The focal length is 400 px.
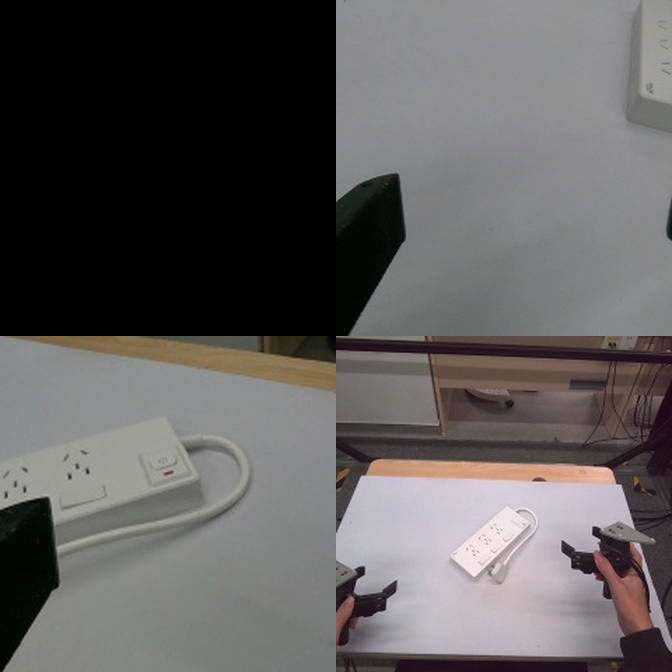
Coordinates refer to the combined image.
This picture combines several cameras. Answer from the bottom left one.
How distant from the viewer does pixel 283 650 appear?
19.8cm

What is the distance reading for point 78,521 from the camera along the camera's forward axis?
259mm

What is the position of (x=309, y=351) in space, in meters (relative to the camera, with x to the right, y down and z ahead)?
(0.634, -0.683, 1.718)

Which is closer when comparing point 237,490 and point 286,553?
point 286,553

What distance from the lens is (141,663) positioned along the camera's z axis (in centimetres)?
20.7

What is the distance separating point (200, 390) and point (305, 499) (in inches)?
7.06

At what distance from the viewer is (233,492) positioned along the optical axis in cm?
27.5

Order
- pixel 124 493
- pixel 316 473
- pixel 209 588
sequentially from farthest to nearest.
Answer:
1. pixel 316 473
2. pixel 124 493
3. pixel 209 588

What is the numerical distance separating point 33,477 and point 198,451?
0.125 metres

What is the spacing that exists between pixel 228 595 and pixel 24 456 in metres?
0.188

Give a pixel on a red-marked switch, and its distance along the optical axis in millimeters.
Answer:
(163, 464), 276 millimeters

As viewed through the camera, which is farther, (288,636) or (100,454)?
(100,454)

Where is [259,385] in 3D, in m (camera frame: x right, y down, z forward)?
(0.091, -0.118, 0.385)

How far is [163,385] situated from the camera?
41.3 cm

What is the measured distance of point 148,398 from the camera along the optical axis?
15.71 inches

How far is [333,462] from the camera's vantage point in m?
0.289

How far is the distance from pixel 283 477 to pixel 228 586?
100 mm

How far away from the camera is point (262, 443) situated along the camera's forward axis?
1.043 feet
